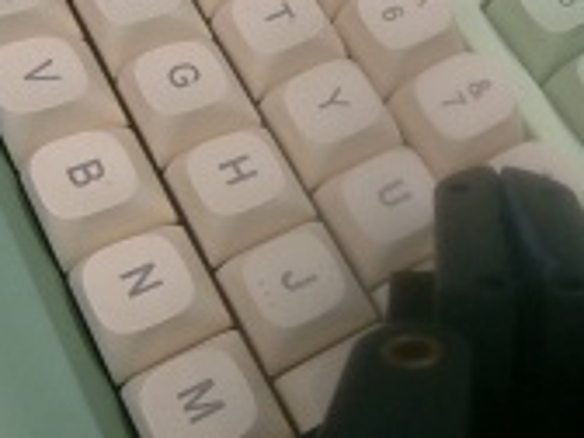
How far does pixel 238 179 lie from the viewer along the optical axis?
0.116 meters

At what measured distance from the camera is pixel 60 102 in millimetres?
121

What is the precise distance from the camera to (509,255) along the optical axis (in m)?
0.084

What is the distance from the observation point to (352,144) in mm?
119

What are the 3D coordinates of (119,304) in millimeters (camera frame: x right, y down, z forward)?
(-22, 11, 108)

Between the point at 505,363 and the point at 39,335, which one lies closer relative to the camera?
the point at 505,363

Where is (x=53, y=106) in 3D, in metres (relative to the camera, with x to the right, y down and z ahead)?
(-0.035, -0.017, 0.121)

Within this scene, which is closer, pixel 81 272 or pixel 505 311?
pixel 505 311

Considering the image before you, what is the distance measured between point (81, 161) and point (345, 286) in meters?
0.043

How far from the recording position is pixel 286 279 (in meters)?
0.110

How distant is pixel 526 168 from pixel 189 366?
54mm

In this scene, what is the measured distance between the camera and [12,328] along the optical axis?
0.354 feet

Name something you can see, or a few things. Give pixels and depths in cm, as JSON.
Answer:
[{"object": "keyboard", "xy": [133, 109], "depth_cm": 12.6}]

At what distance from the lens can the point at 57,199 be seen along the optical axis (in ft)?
0.376

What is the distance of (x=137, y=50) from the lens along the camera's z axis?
0.417ft

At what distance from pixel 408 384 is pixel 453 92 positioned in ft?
0.215

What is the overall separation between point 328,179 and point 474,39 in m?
0.038
